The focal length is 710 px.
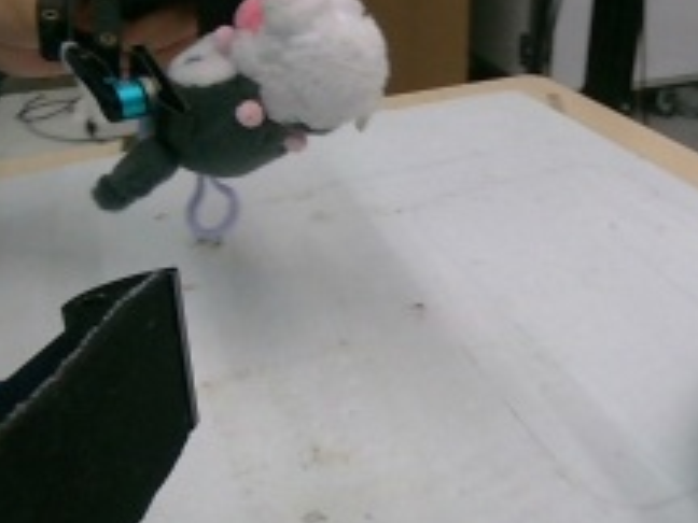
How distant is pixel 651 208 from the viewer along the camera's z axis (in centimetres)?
46.7

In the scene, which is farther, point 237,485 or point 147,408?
point 237,485

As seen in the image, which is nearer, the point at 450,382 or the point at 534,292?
the point at 450,382

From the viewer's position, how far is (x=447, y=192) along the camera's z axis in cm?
50.8

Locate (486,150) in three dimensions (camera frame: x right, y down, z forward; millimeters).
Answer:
(114, -92, 570)

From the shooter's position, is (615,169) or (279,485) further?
(615,169)

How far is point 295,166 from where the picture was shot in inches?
22.10

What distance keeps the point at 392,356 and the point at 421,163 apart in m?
0.24

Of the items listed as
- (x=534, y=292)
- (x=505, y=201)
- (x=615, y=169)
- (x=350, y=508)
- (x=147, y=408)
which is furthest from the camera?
(x=615, y=169)

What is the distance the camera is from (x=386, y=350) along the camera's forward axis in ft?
1.18

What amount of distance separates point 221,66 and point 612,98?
4.405 feet

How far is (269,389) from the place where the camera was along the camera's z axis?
341 mm

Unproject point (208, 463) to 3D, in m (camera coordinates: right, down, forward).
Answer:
(-0.058, 0.085, 0.304)

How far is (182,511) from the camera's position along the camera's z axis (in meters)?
0.28

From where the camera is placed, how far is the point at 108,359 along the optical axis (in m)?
0.08

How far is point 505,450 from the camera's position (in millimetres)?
294

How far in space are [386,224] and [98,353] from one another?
15.83 inches

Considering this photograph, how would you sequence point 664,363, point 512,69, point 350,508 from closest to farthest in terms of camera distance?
point 350,508 → point 664,363 → point 512,69

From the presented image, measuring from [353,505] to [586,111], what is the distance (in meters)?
0.54

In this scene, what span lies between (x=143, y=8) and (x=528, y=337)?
0.808 ft

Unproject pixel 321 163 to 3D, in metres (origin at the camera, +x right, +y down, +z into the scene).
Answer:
(-0.020, -0.078, 0.567)

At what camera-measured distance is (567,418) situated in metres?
0.31

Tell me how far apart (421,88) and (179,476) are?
1.94 meters
